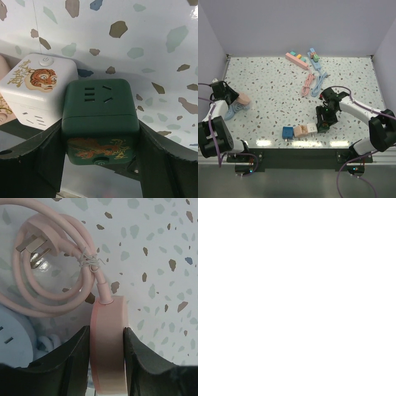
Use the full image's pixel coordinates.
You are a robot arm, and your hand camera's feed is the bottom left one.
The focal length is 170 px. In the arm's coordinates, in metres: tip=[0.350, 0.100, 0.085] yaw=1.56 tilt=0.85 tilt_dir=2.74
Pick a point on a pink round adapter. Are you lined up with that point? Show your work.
Pink round adapter: pixel (108, 318)
Where the gripper would land if lowered straight down: (107, 329)
Gap right in the image ~ -0.004 m
Gap up in the image ~ 0.012 m
Image right, in the arm's axes = (cos(yaw), sin(yaw)) = (cos(1.56), sin(1.56)) = (0.011, 1.000)
Image up, in the arm's axes = (-sin(yaw), cos(yaw)) = (-1.000, 0.011)
Move = gap right * image right + gap up * image up = -0.004 * (0.011, 1.000) + 0.012 * (-1.000, 0.011) = (-0.012, -0.004) m
Goal = tip + move = (0.350, 0.100) + (-0.012, -0.004) = (0.338, 0.096) m
Length of the move = sqrt((-0.012)**2 + (-0.004)**2) = 0.013 m
Lined up (within 0.02 m)? 0.013 < 0.02, so yes
